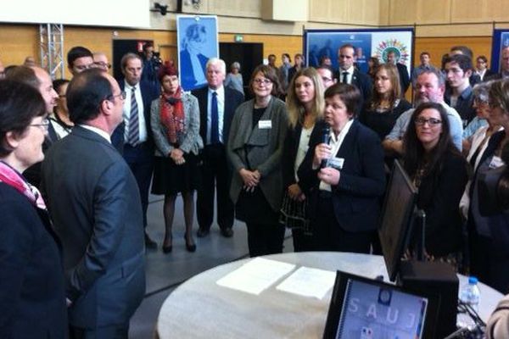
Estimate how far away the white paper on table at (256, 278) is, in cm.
222.7
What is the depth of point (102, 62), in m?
5.152
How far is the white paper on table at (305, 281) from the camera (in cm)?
215.0
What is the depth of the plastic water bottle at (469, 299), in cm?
195.0
